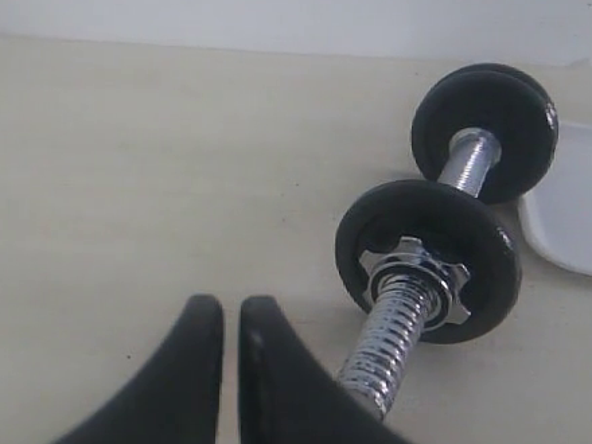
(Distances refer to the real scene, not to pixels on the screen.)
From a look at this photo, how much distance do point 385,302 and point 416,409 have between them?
0.195 feet

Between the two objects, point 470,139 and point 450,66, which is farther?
point 450,66

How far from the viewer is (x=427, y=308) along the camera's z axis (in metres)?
0.313

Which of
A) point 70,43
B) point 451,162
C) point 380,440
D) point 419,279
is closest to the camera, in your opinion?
point 380,440

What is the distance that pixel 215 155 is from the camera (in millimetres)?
500

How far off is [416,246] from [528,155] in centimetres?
16.7

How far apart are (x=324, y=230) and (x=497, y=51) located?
1.192ft

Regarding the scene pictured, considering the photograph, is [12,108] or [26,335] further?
[12,108]

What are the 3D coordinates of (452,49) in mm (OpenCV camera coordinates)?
(160, -177, 688)

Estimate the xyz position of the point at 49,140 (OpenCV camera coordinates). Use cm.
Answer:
(-18.8, -6.2, 49.1)

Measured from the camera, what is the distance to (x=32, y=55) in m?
0.611

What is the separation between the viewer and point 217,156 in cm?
49.9

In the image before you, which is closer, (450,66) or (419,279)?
(419,279)

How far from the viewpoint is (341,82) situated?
0.628 metres

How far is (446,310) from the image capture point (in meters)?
0.316

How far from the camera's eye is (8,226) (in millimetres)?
406

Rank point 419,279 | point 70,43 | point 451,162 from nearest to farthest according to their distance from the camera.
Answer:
point 419,279, point 451,162, point 70,43

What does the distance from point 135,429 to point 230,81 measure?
0.556m

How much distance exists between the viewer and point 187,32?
65.7 cm

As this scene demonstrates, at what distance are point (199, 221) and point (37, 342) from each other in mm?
134

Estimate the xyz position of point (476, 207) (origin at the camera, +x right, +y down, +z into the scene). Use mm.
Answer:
(84, -7, 317)

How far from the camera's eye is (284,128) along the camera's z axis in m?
0.547

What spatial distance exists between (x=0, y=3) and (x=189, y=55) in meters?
0.190
